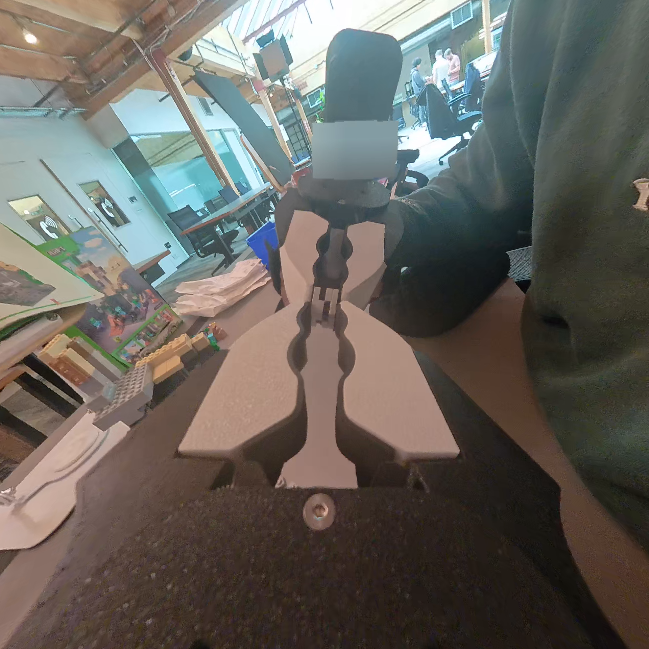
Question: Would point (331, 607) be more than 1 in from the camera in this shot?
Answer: yes

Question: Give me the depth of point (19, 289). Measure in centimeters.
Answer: roughly 35.4 cm

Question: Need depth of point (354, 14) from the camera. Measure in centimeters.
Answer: roughly 474.5 cm

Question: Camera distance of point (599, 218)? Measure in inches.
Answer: roughly 6.5 in

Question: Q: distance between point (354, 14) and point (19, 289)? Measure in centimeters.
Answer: roughly 698.4 cm

